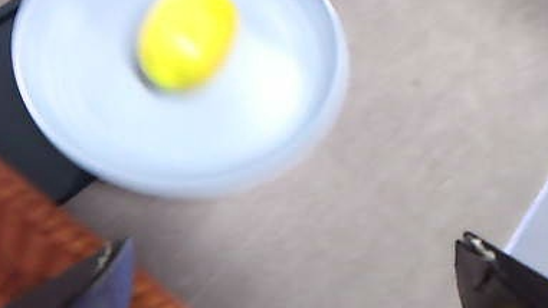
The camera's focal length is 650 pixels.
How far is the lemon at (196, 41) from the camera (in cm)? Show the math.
Physical size ≈ 5.9 cm
Opposite edges: (145, 16), (225, 56)
Size in the image = sqrt((225 - 145)^2 + (56 - 16)^2) = 89 px
Depth = focal length * physical size / size in the image = 650 * 5.9 / 89 = 43.1 cm
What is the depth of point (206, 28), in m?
0.43
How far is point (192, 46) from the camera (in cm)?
42.4
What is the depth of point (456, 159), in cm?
50.6
